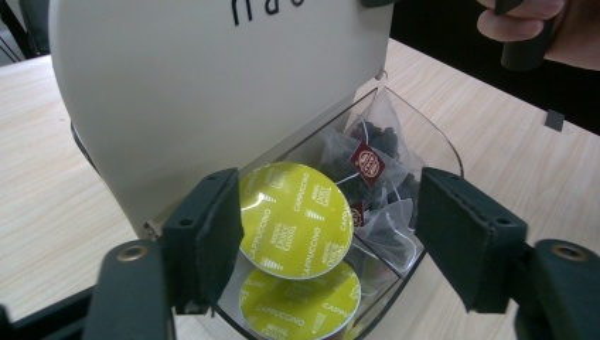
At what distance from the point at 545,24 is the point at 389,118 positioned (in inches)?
4.15

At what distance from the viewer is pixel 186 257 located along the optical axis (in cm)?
6.3

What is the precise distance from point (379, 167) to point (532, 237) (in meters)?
0.208

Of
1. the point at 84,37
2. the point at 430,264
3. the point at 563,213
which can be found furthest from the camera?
the point at 563,213

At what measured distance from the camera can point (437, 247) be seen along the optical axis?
0.083 meters

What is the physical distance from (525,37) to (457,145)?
183 mm

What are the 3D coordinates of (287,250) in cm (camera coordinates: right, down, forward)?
(-0.5, 3.2, 12.3)

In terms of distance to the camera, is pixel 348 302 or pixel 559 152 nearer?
pixel 348 302

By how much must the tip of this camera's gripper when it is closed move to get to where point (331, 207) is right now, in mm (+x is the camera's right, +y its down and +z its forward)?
(5, 9, 24)

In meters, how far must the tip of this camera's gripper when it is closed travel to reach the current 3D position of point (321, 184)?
0.029

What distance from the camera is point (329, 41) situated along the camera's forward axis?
0.139 meters

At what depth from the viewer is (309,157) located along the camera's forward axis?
0.181 meters

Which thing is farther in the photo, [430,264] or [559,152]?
[559,152]

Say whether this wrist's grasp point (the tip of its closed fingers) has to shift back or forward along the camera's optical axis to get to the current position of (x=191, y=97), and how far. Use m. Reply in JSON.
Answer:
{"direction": "back", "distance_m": 0.018}

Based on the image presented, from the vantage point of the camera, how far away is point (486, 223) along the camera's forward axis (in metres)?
0.067

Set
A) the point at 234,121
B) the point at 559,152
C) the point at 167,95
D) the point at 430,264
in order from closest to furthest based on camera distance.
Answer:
the point at 167,95
the point at 234,121
the point at 430,264
the point at 559,152

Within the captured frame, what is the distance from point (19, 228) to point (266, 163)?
8.72 inches

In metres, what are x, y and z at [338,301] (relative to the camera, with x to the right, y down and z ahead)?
(0.016, 0.055, 0.130)

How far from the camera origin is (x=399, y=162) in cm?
18.8

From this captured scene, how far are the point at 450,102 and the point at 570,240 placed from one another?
0.673 feet

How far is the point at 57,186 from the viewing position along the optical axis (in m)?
0.262

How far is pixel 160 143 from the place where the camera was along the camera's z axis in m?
0.094

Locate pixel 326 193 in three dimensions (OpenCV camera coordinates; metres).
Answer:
(0.012, 0.011, 0.141)

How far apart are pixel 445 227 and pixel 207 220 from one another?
60 mm

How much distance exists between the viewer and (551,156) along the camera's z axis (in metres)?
0.357

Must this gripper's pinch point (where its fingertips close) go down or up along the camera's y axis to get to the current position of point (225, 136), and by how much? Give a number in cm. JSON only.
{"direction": "up", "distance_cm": 2.0}

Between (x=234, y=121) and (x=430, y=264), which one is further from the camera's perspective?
(x=430, y=264)
